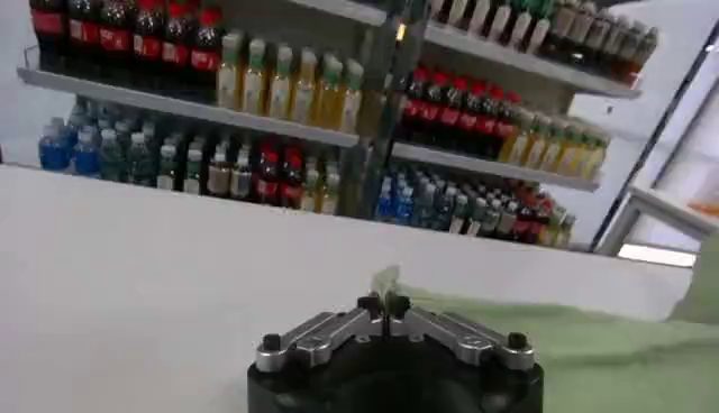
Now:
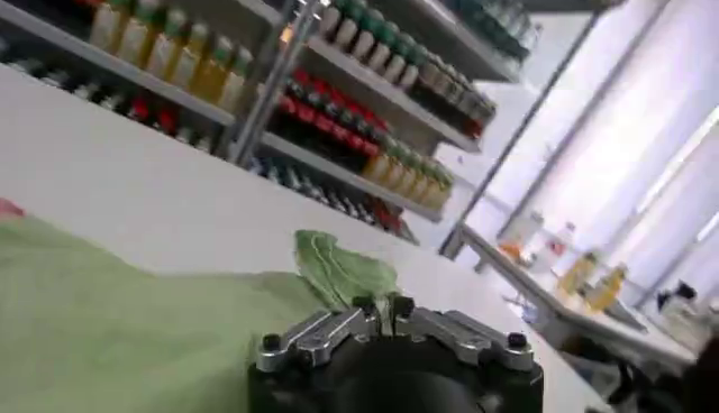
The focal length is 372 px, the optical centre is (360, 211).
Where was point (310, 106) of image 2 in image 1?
[432, 102]
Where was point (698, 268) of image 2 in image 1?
out of view
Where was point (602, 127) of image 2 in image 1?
out of view
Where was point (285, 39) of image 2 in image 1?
[400, 37]
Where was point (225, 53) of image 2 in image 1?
[336, 73]
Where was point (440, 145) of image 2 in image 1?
[580, 98]
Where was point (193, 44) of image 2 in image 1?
[306, 74]
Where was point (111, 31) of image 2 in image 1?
[233, 89]
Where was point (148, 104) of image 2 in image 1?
[276, 146]
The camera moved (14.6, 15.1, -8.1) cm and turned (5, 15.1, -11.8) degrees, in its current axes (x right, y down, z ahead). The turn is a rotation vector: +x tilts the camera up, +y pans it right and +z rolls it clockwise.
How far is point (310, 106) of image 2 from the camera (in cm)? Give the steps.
Match in image 1: (432, 102)
Lens distortion: small
With the camera's turn undone = (432, 102) rotated by (-5, -15.1, 11.8) degrees = (350, 145)
Shift in x = 350 - 310 = 40 px
Pixels from centre = 350 - 360 = -10 px
Depth = (focal length * move right - pixels from centre * move ahead) / shift = (372 * 14.6 - (-10) * (-8.1)) / 40 = (5431.2 - 81) / 40 = 5350.2 / 40 = 133.8 cm
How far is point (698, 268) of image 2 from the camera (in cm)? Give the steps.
Match in image 1: out of view, so can't triangulate
Depth by eye ~ 336.6 cm
